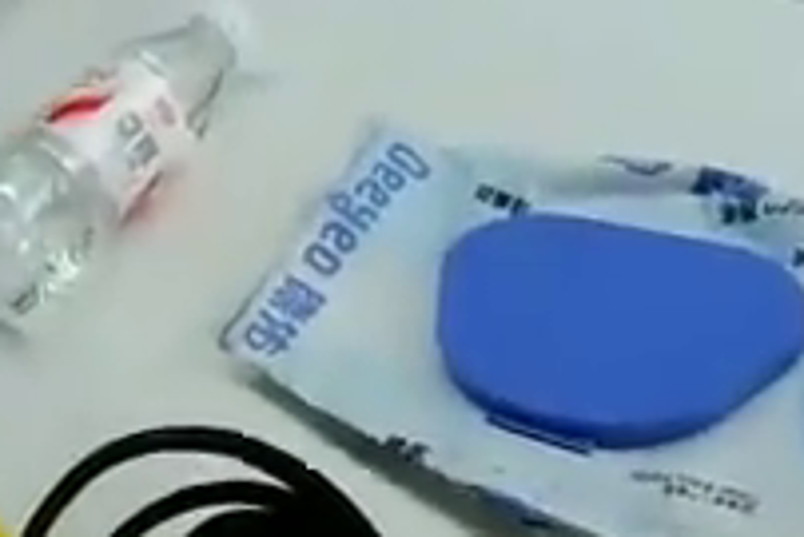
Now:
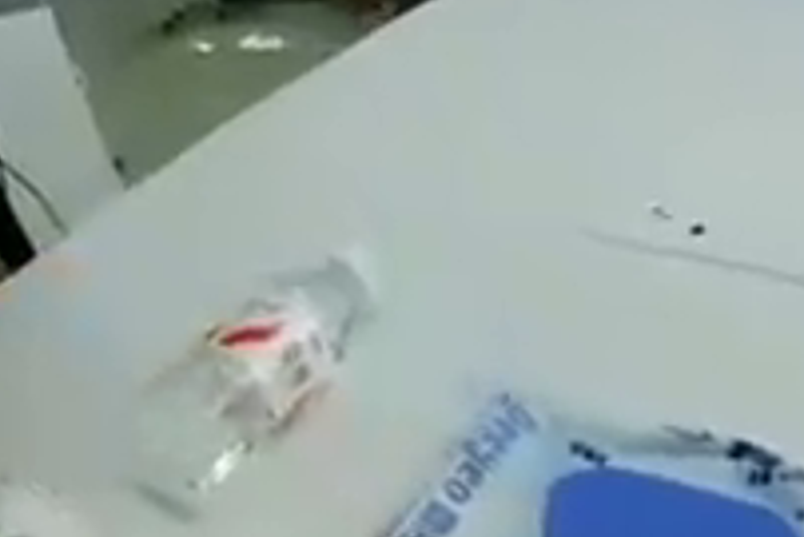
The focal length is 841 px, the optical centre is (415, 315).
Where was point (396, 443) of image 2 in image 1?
[261, 217]
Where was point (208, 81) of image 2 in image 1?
out of view
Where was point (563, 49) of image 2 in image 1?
out of view
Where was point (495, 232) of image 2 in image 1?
out of view
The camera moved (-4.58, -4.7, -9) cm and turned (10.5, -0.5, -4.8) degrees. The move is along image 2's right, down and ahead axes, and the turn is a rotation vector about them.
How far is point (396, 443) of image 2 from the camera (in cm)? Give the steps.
Match in image 1: (261, 217)
Lens distortion: small
Corrected for the turn = (261, 217) rotated by (-10.5, 0.5, 4.8) degrees = (272, 359)
Parallax in x = 272 − 396 = -124 px
Pixels from centre = 272 − 415 = -143 px
Depth = (focal length × move right − pixels from centre × move ahead) ÷ parallax = (841 × (-4.58) − (-143) × (-9)) ÷ (-124) = (-3851.78 − 1287) ÷ (-124) = -5138.78 ÷ (-124) = 41.4 cm
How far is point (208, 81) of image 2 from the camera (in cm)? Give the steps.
Match in image 1: out of view, so can't triangulate
Depth ≈ 334.6 cm
